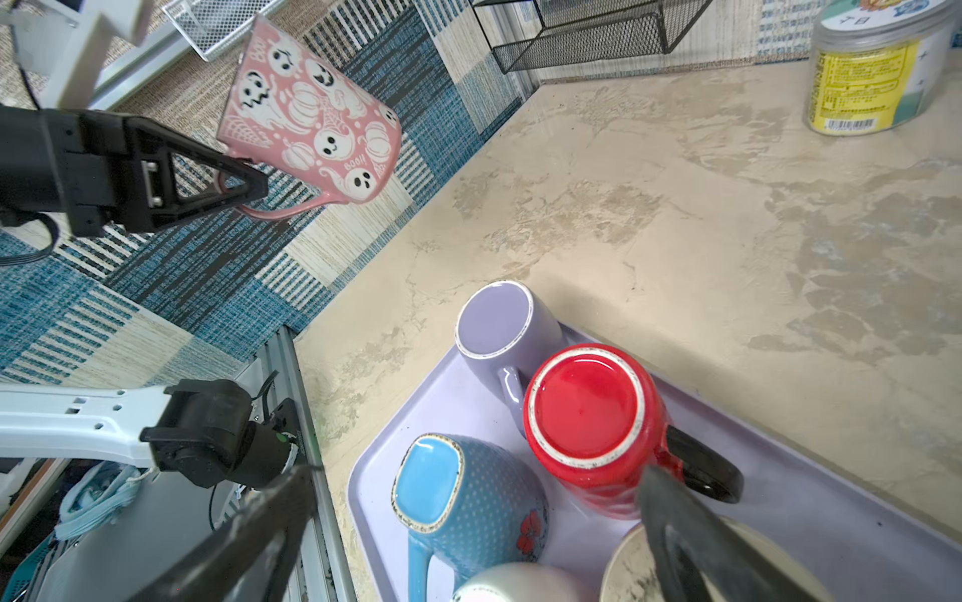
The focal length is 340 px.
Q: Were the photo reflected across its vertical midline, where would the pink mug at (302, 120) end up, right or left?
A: right
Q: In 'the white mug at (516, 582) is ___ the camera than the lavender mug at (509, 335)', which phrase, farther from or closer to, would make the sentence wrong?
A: farther from
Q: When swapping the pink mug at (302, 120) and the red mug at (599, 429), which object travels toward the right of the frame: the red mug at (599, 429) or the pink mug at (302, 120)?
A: the pink mug
